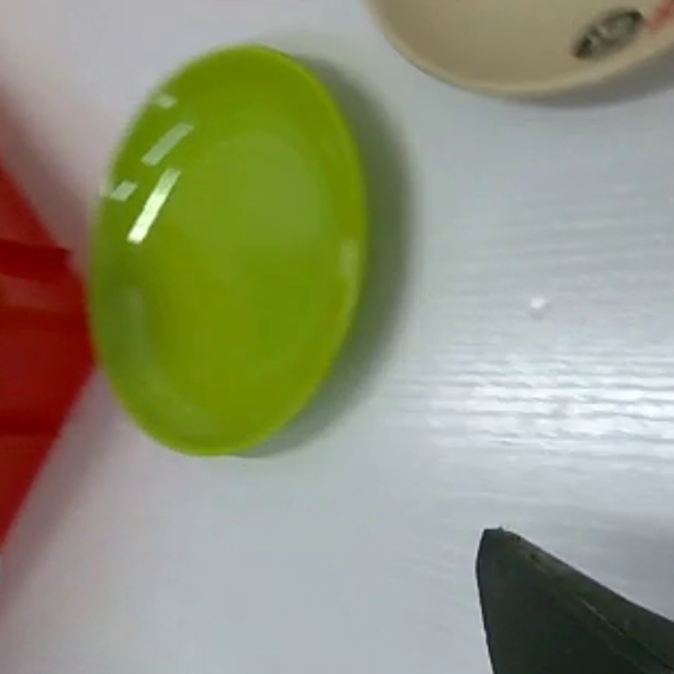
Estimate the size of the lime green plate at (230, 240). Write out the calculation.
Real size: about 14.7 cm
Edge pixels: (228, 50), (228, 452)
Apparent size = 452 - 50 = 402 px
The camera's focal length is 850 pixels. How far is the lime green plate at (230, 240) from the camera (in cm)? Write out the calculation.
Depth = focal length * real size / apparent size = 850 * 14.7 / 402 = 31.1 cm
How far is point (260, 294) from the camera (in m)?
0.316
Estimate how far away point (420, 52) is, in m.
0.253
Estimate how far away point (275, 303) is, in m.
0.311
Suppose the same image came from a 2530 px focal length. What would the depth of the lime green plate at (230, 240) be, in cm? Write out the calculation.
Depth = focal length * real size / apparent size = 2530 * 14.7 / 402 = 92.5 cm
